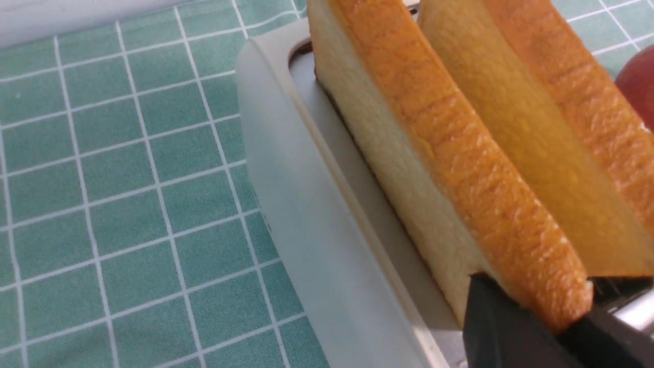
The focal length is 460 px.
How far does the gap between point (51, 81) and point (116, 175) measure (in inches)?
3.54

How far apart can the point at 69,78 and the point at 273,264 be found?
202mm

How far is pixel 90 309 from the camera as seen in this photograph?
281 mm

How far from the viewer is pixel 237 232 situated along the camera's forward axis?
1.022 feet

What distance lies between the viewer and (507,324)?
0.281 feet

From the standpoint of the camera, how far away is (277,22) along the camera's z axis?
1.255 ft

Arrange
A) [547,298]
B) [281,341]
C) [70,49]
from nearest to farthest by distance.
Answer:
1. [547,298]
2. [281,341]
3. [70,49]

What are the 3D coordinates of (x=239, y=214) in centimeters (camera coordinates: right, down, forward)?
(-6.2, 1.7, 31.7)

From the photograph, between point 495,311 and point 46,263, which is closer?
point 495,311

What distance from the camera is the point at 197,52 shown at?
1.194 ft

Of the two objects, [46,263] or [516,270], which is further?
[46,263]

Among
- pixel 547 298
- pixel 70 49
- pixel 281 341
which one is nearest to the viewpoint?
pixel 547 298

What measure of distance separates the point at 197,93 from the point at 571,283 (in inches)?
12.30

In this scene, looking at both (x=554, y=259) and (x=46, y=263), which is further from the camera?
(x=46, y=263)

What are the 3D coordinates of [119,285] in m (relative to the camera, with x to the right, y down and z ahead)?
(-0.131, 0.060, 0.288)

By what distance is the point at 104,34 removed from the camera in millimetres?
353

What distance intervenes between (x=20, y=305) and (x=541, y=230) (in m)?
0.300

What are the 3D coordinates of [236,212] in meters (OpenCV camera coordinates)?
(-0.064, 0.016, 0.317)

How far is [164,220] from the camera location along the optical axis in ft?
1.012

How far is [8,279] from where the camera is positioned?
0.282m

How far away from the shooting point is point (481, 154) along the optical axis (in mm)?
97

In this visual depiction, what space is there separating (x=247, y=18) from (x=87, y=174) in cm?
17.6

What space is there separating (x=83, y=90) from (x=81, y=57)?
28 millimetres
